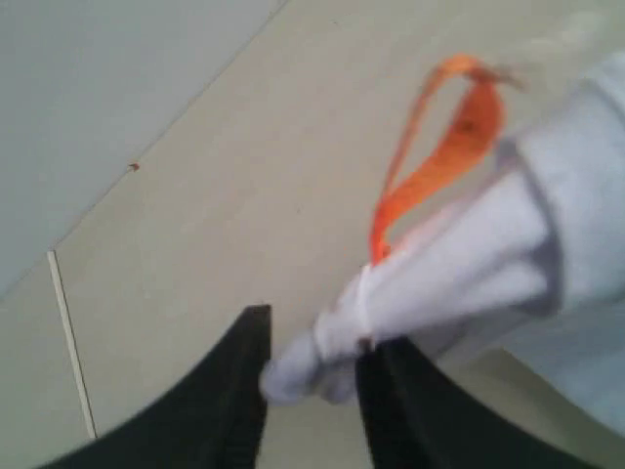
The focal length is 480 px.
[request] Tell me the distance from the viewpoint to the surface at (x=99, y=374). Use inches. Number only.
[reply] 14.5
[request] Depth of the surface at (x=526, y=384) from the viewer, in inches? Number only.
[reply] 8.5
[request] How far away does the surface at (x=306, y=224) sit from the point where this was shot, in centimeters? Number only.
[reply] 29.4
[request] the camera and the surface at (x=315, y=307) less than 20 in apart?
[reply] yes
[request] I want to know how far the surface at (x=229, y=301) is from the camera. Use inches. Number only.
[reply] 12.4
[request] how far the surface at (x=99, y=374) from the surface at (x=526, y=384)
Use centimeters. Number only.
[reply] 30.1
